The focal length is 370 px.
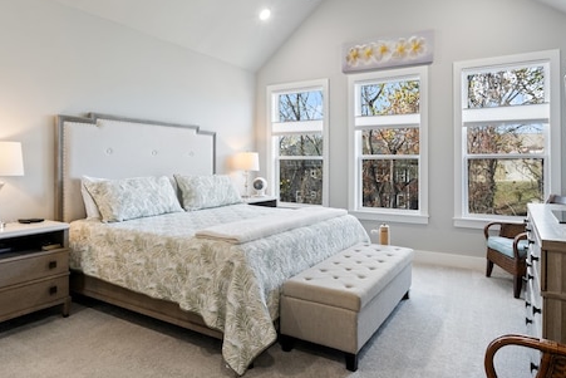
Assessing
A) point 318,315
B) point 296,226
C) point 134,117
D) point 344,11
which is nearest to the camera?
point 318,315

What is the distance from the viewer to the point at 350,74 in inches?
197

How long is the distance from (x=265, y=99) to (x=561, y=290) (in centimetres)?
498

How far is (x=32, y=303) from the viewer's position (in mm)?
2958

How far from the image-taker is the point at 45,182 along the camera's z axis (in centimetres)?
353

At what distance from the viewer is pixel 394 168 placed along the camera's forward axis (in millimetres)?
4906

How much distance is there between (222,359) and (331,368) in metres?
0.69

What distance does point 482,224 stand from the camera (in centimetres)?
421

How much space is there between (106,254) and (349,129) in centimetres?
336

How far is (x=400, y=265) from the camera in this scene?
9.79 feet

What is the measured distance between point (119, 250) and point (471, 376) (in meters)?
2.59

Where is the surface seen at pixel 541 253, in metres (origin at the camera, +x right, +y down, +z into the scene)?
(1.09, 0.27, 1.52)

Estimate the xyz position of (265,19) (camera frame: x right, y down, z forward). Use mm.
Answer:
(-232, -2319, 4984)

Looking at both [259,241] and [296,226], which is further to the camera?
[296,226]

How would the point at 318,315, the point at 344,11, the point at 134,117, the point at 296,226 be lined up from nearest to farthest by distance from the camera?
1. the point at 318,315
2. the point at 296,226
3. the point at 134,117
4. the point at 344,11

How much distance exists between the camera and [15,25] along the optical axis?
3.25 metres

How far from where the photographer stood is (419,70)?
14.8 feet

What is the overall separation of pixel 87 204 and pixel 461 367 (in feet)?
10.9

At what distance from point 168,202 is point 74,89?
142 centimetres

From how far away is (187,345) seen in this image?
267 cm

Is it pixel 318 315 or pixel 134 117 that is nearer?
pixel 318 315

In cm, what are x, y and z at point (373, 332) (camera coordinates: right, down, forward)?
(61, 95, 249)

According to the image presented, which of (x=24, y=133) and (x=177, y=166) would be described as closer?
(x=24, y=133)
